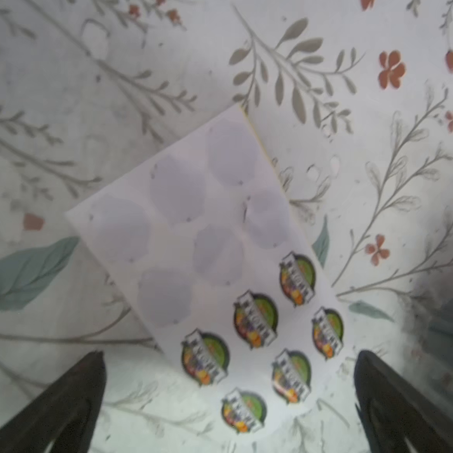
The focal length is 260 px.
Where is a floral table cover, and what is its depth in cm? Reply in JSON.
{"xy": [434, 107], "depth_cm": 12.4}
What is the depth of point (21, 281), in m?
0.09
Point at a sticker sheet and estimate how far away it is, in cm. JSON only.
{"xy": [190, 230], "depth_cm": 9.9}
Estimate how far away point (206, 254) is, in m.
0.10
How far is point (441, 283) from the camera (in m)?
0.13
